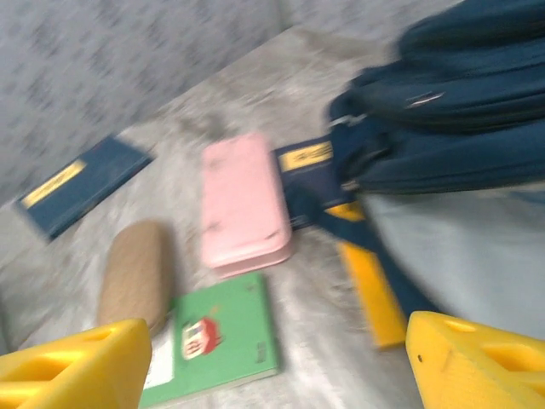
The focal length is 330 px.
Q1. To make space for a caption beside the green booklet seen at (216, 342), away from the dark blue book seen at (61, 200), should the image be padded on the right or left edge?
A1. right

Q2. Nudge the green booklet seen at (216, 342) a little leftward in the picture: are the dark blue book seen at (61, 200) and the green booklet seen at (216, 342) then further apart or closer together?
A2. closer together

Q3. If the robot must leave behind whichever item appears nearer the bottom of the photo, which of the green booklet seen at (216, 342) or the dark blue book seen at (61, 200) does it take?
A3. the dark blue book

